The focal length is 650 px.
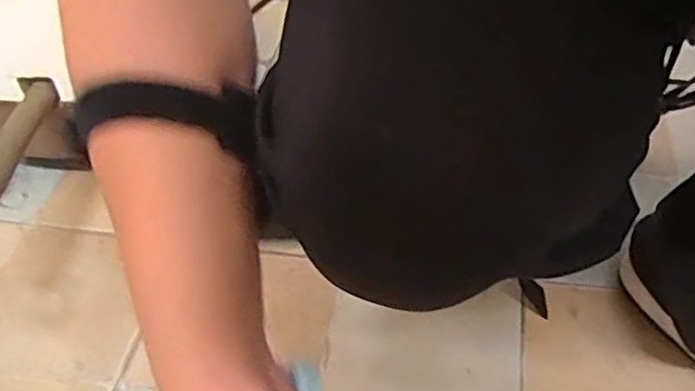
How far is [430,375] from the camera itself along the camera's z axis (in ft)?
1.58

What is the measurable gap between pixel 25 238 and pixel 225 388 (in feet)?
1.55

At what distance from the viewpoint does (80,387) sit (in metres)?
0.50

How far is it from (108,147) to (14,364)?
0.32 metres

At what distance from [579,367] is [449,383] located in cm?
10.3

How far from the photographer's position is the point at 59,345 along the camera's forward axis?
1.742 ft

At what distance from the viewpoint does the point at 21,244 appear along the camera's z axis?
0.63 metres

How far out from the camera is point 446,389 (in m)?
0.47

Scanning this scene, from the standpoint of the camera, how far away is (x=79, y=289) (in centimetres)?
57.7

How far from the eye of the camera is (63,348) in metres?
0.53

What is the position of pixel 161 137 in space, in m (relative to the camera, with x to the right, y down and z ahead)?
(-0.075, -0.022, 0.277)

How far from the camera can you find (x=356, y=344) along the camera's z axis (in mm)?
499

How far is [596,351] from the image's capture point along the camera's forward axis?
494mm

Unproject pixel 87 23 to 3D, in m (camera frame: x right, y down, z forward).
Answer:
(-0.112, -0.073, 0.302)

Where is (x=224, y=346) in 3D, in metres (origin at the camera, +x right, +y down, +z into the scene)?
(-0.047, 0.059, 0.249)
